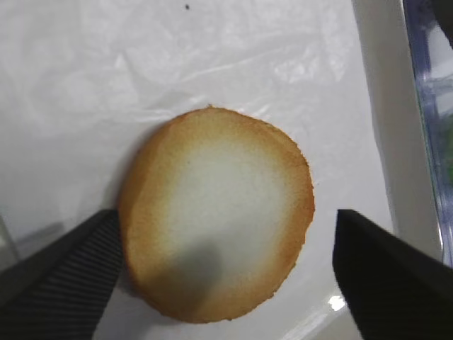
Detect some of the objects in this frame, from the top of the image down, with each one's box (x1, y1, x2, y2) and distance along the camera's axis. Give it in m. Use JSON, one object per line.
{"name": "white parchment paper", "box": [0, 0, 391, 340], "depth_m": 0.136}
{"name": "clear blue plastic container", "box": [403, 0, 453, 267], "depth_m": 0.250}
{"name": "round golden cookie", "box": [119, 106, 314, 323], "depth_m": 0.152}

